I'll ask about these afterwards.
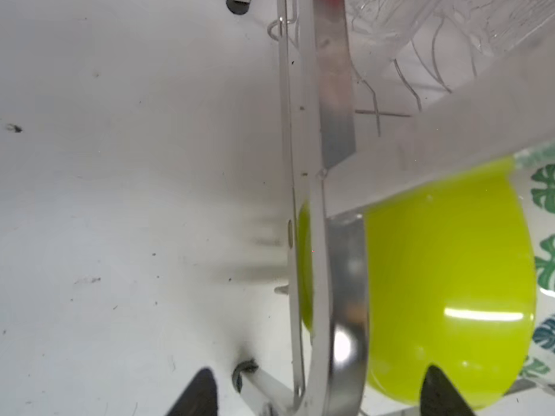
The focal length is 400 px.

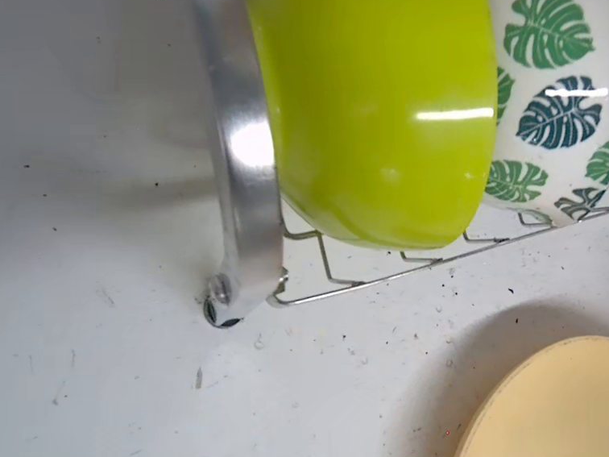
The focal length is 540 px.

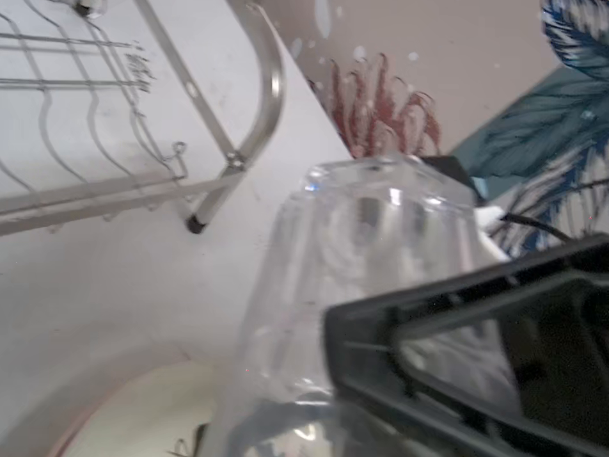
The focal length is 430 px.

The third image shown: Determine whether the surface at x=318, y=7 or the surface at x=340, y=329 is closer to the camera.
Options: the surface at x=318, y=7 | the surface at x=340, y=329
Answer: the surface at x=340, y=329
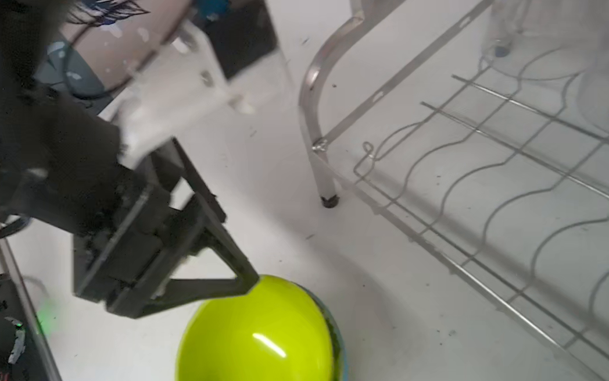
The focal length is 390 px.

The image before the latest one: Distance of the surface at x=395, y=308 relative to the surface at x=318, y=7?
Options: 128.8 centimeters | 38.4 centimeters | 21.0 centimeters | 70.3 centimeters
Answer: 70.3 centimeters
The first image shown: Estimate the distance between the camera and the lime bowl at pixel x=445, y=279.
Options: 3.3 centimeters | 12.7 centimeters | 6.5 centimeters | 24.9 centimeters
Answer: 12.7 centimeters
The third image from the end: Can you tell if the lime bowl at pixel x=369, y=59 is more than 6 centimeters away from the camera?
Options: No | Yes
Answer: Yes
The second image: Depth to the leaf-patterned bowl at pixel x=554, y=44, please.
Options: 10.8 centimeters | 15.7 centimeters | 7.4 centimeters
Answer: 15.7 centimeters
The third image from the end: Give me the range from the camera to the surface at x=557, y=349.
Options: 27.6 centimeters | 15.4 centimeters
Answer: 27.6 centimeters
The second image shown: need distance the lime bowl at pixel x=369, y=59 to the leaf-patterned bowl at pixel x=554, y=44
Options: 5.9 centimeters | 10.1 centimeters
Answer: 5.9 centimeters
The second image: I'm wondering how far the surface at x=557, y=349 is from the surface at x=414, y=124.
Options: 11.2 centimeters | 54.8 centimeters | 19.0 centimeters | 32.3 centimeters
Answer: 19.0 centimeters
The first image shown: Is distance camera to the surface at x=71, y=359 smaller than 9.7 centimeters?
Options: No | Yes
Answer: No
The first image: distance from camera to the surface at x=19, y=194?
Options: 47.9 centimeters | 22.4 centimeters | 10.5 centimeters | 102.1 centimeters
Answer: 22.4 centimeters
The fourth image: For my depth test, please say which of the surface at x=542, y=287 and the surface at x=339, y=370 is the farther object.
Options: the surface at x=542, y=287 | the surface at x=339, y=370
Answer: the surface at x=542, y=287
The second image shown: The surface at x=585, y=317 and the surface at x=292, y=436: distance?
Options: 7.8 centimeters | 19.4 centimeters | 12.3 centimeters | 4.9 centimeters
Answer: 19.4 centimeters
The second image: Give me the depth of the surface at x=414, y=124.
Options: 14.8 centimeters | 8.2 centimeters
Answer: 14.8 centimeters
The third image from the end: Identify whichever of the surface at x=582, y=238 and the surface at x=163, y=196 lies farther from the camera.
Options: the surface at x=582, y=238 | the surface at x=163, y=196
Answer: the surface at x=582, y=238
